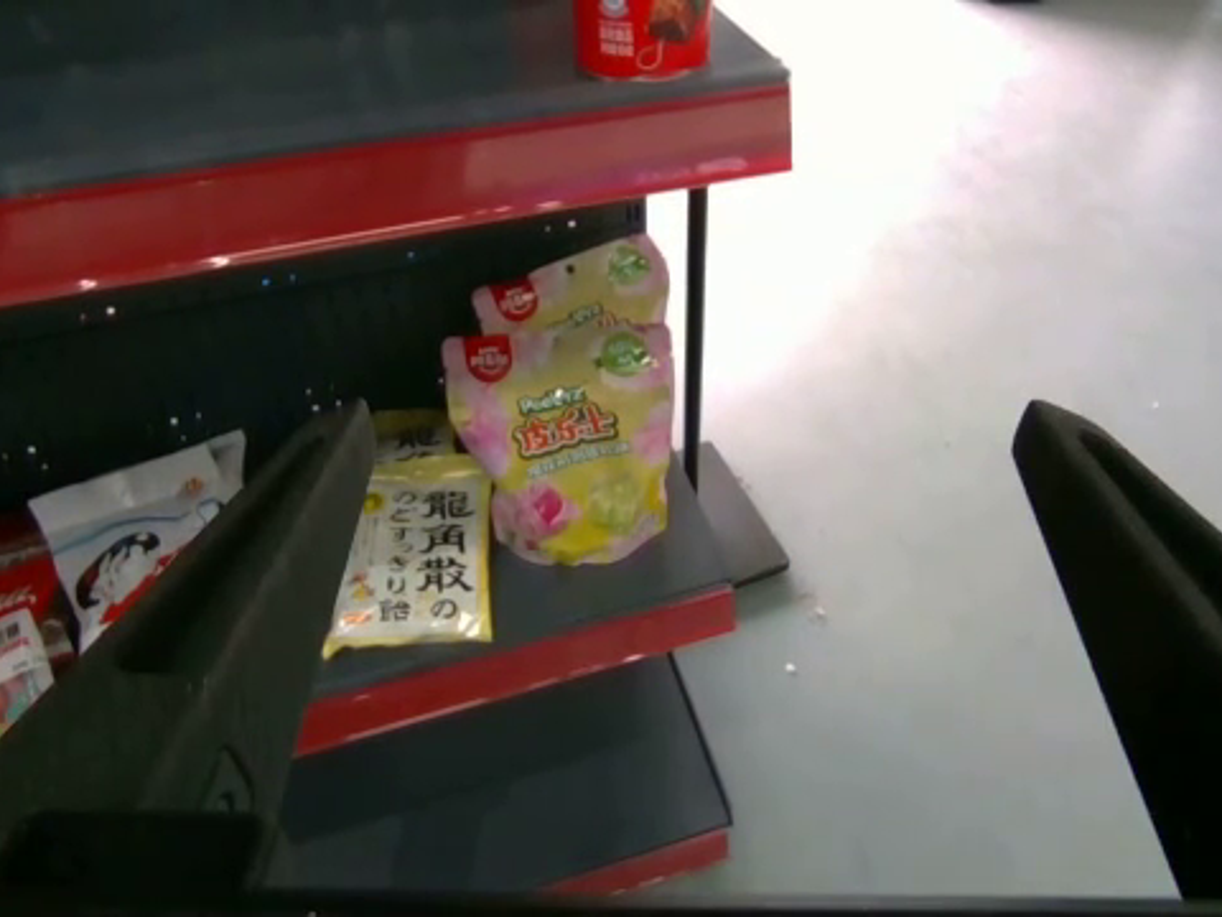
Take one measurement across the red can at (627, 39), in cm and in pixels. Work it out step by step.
Real span ~ 6.4 cm
Edge pixels: (576, 39), (709, 39)
Span in the image = 709 - 576 = 133 px
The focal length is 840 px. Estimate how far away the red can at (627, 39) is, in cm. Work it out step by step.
Depth = focal length * real span / span in the image = 840 * 6.4 / 133 = 40.4 cm
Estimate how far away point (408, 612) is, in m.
0.70
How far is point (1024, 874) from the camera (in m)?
1.08
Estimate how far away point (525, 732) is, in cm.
112.9
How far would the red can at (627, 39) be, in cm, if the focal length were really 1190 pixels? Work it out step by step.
Depth = focal length * real span / span in the image = 1190 * 6.4 / 133 = 57.3 cm
